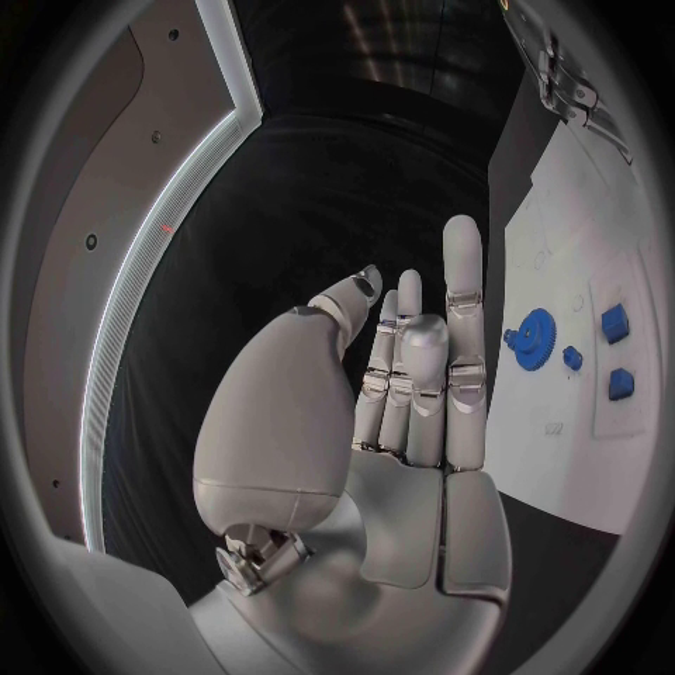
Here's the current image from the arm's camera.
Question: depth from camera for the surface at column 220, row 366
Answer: approx. 0.642 m

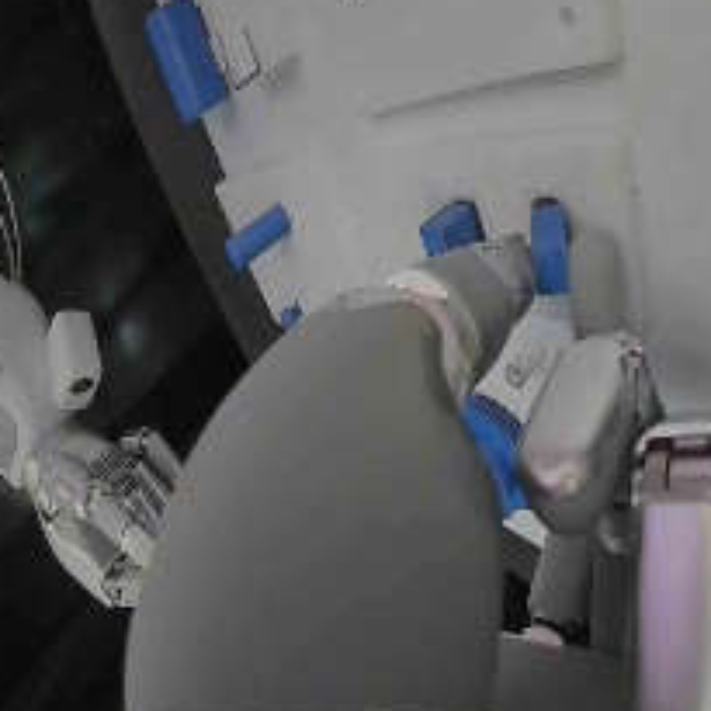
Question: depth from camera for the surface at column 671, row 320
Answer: approx. 0.117 m

